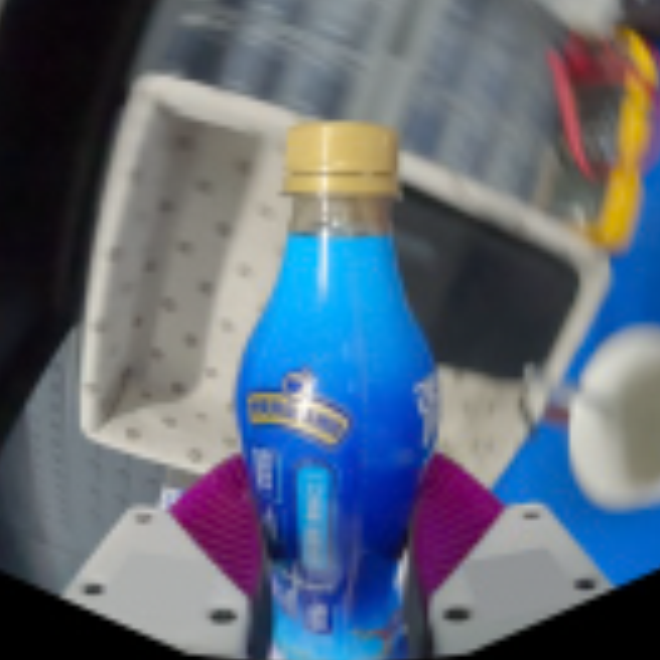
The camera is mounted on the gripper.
Need the closer of the white perforated basket at (193,264) and the yellow cap at (345,158) to the camera. Tell me briefly.
Pretty sure it's the yellow cap.
Identify the one closer to the camera: pixel (551,284) or the blue bottle at (335,415). Tell me briefly.
It's the blue bottle at (335,415).
Pixel (168,163) vs the small white cup at (652,420): how much deeper into the scene is the first? No need to be exact. Tell me briefly.
By about 9 centimeters.
How far is pixel (193,430) from where the picture was taken? No need to be exact. Tell me briefly.
It's 33 centimeters away.
